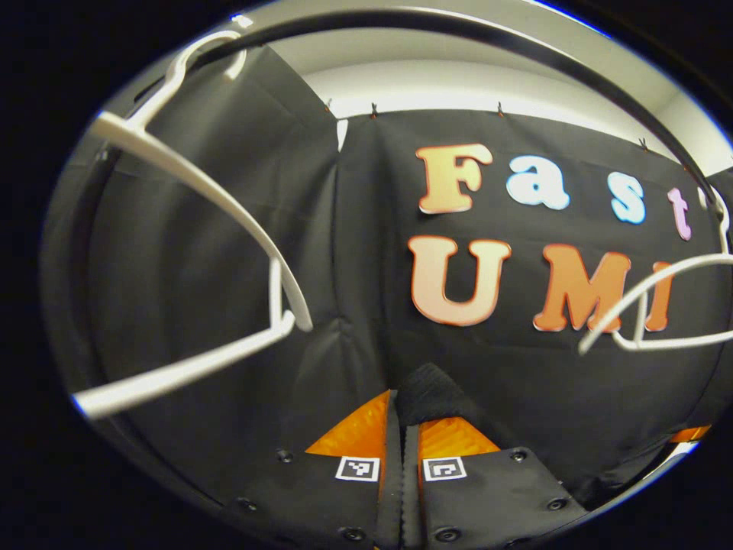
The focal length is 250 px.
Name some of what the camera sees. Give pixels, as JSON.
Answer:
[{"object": "white hanger", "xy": [235, 211]}, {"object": "garment", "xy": [434, 393]}, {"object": "dark rail", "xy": [449, 30]}]

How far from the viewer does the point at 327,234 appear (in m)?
0.895

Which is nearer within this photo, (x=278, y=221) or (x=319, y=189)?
(x=278, y=221)

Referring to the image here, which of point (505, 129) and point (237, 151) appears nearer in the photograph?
point (237, 151)

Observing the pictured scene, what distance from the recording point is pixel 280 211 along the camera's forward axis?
26.13 inches

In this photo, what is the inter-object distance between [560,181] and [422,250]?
2.147 ft

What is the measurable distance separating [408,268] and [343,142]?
0.729m

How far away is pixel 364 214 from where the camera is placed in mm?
952

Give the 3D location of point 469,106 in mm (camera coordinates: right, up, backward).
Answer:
(470, 963, -855)

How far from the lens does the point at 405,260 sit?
35.30 inches

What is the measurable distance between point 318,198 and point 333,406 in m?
0.898

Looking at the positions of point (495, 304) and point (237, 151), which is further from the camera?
point (495, 304)

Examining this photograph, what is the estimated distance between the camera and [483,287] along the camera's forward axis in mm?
760

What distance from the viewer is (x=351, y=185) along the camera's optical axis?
0.962 m

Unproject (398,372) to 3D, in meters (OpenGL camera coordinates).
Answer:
(0.118, -0.435, -0.885)

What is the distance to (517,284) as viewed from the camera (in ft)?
2.316

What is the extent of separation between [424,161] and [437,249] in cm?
42.8

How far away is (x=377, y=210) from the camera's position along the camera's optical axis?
3.132ft
